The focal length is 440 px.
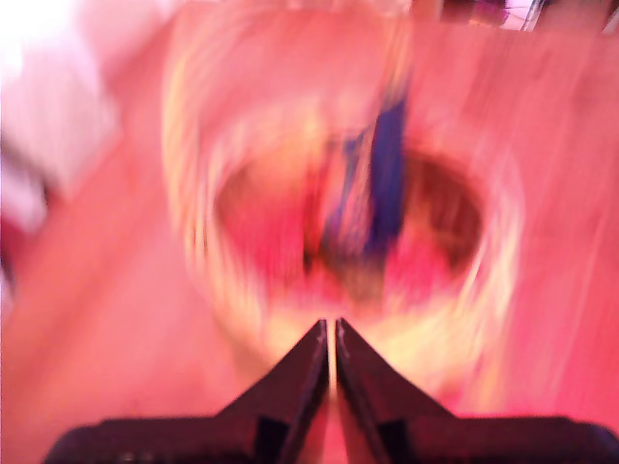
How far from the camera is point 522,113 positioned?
0.398 meters

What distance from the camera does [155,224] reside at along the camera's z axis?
411 millimetres

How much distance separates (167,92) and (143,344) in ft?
0.968

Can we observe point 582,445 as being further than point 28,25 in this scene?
No

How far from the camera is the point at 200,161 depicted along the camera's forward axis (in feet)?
1.445

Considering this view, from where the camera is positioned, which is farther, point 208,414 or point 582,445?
point 208,414

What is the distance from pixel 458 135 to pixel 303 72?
0.608ft

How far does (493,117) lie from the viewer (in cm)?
40.1

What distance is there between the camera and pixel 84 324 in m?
0.372

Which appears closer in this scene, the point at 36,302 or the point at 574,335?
the point at 574,335

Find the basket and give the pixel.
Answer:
(193,193)

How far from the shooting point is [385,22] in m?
0.496

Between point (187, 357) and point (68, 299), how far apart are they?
13.3 cm

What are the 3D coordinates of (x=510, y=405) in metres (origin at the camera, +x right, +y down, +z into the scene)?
(0.126, 0.109, 0.285)

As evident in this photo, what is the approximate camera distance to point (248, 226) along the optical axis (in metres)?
0.353

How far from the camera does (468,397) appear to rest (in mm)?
291

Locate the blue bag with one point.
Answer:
(388, 174)

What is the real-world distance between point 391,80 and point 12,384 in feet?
1.432

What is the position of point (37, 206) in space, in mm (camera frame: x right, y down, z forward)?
(-285, -32, 449)
